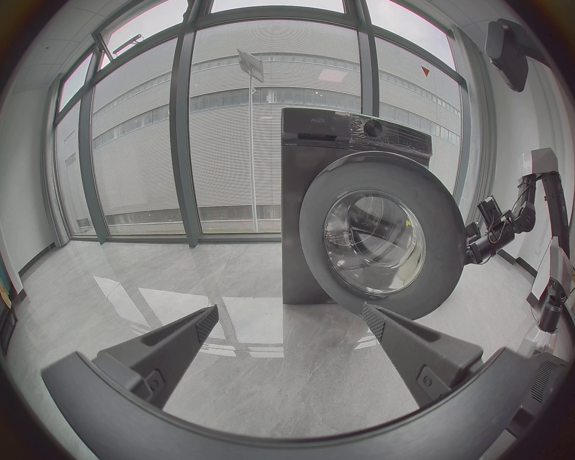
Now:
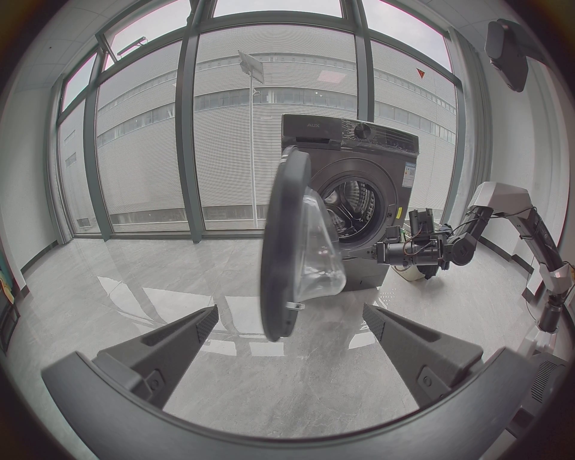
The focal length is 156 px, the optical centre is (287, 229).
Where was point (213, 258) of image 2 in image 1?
[210, 264]
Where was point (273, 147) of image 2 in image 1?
[273, 148]
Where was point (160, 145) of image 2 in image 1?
[156, 146]
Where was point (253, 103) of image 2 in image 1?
[253, 103]
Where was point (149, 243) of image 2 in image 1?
[145, 247]
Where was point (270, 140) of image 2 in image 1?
[270, 140]
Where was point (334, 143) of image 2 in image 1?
[341, 141]
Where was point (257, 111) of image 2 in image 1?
[256, 111]
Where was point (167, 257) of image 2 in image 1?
[163, 262]
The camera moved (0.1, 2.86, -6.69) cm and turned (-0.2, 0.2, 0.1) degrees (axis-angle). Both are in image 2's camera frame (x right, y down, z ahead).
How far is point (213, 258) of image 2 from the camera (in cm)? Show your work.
Match in image 1: (210, 264)
Lens distortion: small
Without the rotation = (210, 264) rotated by (0.2, -0.2, -0.1) degrees = (209, 264)
Parallax in y = 264 - 258 = 6 px, too small to triangulate
Depth ≈ 110.6 cm
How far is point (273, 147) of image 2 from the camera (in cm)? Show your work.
Match in image 1: (273, 148)
Lens distortion: too large to triangulate
Depth ≈ 115.9 cm
